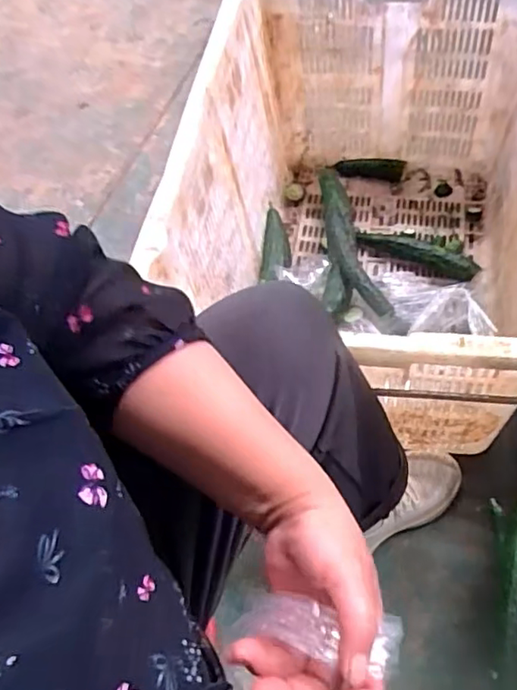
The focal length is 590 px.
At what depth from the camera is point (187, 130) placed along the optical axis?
71.9cm

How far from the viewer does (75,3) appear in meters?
1.525

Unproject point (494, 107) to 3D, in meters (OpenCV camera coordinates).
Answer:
(0.411, -0.397, 1.009)

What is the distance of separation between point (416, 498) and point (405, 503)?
0.059 ft

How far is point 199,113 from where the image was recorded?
0.745m

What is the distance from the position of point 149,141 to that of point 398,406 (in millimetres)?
823

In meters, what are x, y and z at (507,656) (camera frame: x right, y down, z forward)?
(0.244, 0.302, 0.527)

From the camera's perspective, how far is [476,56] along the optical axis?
97.4 cm

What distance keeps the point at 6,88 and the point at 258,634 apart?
1.430 m

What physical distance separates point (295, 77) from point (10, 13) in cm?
84.9

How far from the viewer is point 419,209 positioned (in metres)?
1.086

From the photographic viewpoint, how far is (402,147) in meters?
1.126

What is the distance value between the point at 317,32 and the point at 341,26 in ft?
0.140

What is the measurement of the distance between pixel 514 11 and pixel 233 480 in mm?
888

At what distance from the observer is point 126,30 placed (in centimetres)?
146.1

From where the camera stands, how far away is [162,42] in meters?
1.414

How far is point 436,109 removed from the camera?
3.494ft

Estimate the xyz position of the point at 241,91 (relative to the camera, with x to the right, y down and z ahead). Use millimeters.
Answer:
(-14, -357, 896)
